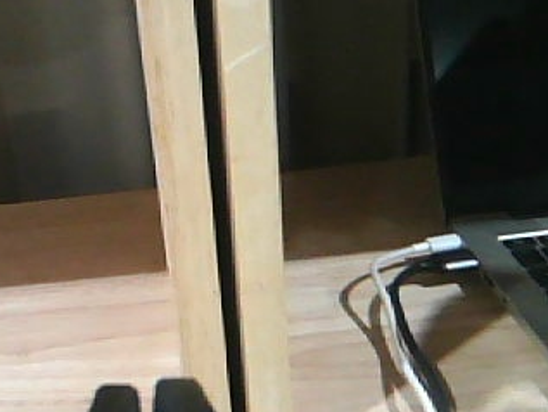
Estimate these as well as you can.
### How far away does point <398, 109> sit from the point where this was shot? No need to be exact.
69 cm, roughly.

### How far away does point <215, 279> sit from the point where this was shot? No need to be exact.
31 cm, roughly.

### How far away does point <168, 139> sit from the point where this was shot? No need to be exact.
29 cm, roughly.

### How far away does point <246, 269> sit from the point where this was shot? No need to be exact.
31 cm, roughly.

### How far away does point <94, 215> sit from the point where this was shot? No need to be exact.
59 cm, roughly.

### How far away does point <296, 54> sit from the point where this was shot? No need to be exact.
66 cm, roughly.

